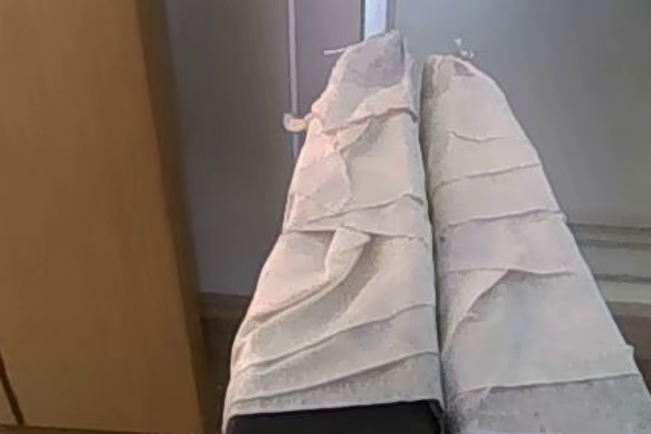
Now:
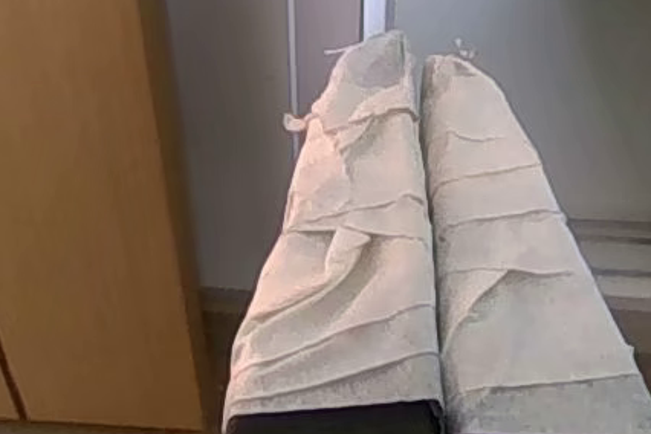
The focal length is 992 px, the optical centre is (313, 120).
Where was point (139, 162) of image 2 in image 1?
[138, 168]
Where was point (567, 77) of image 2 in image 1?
[568, 80]
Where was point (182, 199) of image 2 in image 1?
[181, 205]
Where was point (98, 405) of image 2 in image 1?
[96, 411]
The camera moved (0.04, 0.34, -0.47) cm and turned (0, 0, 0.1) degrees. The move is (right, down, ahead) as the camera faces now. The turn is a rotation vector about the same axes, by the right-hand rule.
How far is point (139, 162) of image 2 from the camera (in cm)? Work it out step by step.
Same point in image 1: (138, 168)
Lens distortion: small
With the camera's turn undone = (138, 168) rotated by (0, 0, -0.1) degrees = (138, 168)
Shift in y = 168 - 162 = 6 px, too small to triangulate
Estimated depth ≈ 57.6 cm
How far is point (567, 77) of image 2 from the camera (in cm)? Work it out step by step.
Same point in image 1: (568, 80)
Lens distortion: small
With the camera's turn undone = (568, 80) rotated by (0, 0, -0.1) degrees = (568, 80)
Shift in y = 80 - 77 = 3 px, too small to triangulate
Estimated depth ≈ 109.0 cm
